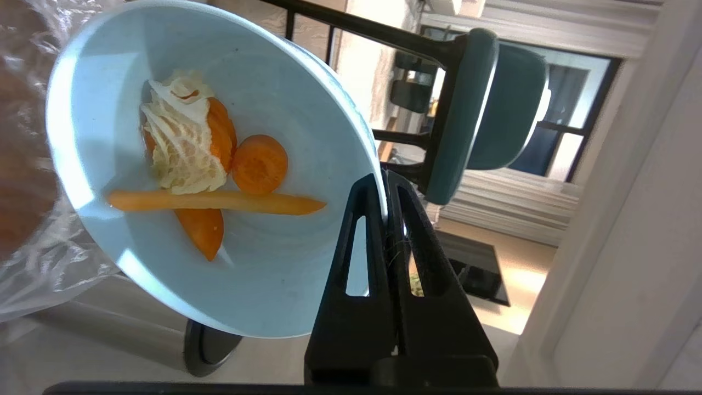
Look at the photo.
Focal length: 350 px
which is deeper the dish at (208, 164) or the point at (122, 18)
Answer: dish at (208, 164)
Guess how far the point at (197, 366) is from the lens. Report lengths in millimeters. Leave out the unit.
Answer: 471
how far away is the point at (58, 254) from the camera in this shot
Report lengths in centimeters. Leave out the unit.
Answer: 22.3
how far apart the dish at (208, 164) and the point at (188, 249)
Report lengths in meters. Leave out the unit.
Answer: 0.047
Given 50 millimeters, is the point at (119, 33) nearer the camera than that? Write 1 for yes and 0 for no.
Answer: 0
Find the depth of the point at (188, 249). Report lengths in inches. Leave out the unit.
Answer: 6.6
